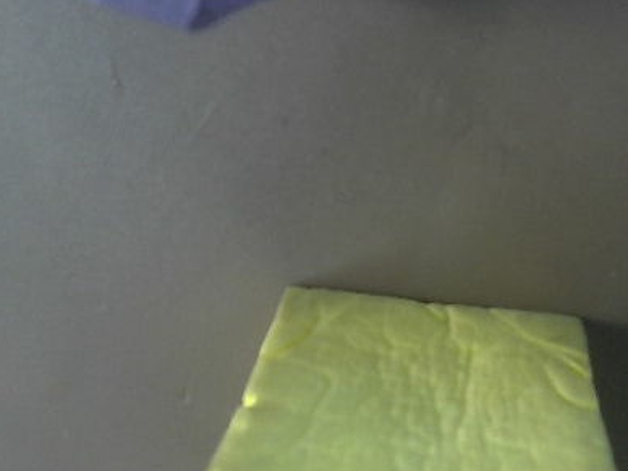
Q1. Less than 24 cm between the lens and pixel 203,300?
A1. yes

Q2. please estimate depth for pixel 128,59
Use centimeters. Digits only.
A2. 13.8

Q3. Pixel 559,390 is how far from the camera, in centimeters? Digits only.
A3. 11.9

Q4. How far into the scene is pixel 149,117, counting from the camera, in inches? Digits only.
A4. 5.6

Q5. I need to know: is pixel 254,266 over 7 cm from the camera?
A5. yes

